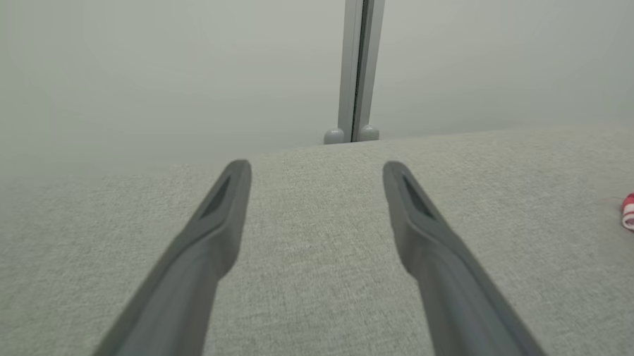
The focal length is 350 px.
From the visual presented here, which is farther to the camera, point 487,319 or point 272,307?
point 272,307

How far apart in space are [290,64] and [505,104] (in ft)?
1.517

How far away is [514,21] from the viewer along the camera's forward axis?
1.961ft

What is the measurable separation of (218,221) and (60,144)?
24.76 inches

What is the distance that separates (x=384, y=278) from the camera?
192 mm

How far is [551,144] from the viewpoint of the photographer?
345 millimetres

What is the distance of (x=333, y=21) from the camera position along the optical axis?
538 mm

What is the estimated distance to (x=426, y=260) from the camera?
77mm

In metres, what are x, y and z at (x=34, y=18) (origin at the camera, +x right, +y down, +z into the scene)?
(-0.393, -0.220, 0.456)

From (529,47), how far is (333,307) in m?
0.690

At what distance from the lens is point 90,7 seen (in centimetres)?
46.2

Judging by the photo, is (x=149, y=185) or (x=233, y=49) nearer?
(x=149, y=185)

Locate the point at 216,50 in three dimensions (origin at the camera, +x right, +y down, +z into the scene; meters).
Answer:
(-0.157, -0.200, 0.528)

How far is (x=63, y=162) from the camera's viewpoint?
1.901 ft

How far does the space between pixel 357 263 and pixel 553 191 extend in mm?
178

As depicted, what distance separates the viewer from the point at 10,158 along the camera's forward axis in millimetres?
558

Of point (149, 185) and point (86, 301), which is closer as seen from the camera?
point (86, 301)

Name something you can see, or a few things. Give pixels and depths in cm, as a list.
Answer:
- grey post (362, 24): 56.6 cm
